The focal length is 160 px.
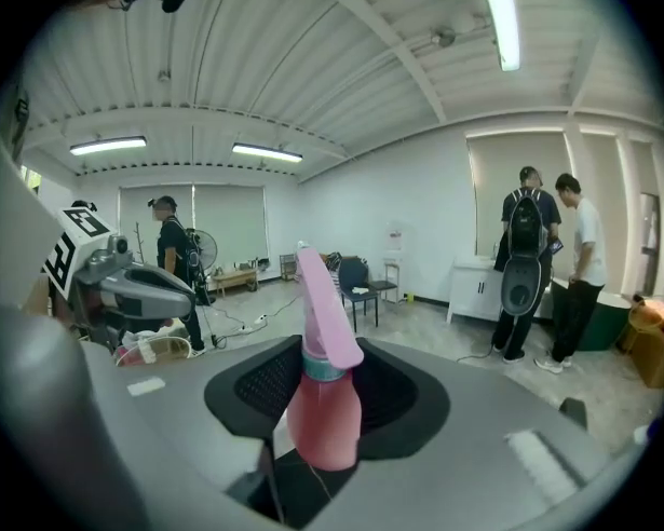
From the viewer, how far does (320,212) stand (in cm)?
377.3

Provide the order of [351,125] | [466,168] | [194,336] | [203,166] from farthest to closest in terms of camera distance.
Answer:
1. [203,166]
2. [351,125]
3. [466,168]
4. [194,336]

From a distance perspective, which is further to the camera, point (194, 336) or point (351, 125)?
point (351, 125)

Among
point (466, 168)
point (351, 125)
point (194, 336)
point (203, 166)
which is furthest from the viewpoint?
point (203, 166)

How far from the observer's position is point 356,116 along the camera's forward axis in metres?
1.780

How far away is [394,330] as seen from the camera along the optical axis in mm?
1780

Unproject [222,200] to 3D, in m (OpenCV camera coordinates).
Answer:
(-2.536, -1.502, 3.217)

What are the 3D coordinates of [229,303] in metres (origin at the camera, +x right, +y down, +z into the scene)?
(-1.931, 0.735, 2.758)

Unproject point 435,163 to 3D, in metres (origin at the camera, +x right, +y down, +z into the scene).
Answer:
(1.508, -1.470, 1.889)

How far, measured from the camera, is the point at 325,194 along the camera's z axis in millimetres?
3555

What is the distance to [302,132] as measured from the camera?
2.121 metres

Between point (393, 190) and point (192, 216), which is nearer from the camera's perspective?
point (393, 190)

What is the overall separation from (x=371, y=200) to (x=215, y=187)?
3.472 metres

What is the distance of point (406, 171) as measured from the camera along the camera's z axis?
7.291 ft

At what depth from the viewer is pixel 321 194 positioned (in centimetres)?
366.2

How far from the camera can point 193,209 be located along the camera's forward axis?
112.15 inches

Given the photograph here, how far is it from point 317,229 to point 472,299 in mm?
3356

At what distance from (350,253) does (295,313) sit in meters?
1.640

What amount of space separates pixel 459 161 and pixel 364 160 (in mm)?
1645

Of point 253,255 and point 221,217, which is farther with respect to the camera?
point 253,255

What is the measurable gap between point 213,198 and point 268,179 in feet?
4.652

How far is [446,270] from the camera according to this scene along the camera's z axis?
2.087m

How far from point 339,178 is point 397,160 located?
1.307m
